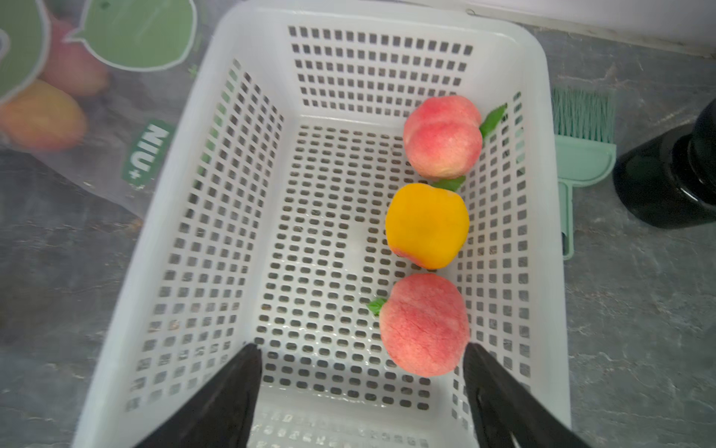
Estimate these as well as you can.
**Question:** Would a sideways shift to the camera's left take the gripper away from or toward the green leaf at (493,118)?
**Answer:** away from

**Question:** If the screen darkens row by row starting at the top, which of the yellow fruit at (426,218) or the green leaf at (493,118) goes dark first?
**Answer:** the green leaf

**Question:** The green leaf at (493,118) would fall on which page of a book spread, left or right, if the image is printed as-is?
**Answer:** right

